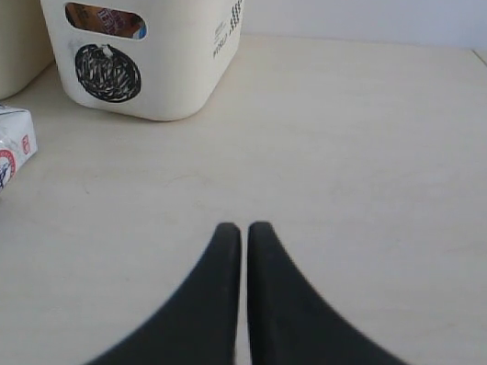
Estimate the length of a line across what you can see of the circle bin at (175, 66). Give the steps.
True size ≈ 21.5 cm
Opposite edges: (47, 25), (241, 25)
Size in pixels = 241 − 47 = 194 px
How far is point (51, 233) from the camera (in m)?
0.338
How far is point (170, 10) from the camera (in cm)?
38.2
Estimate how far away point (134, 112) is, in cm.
45.5
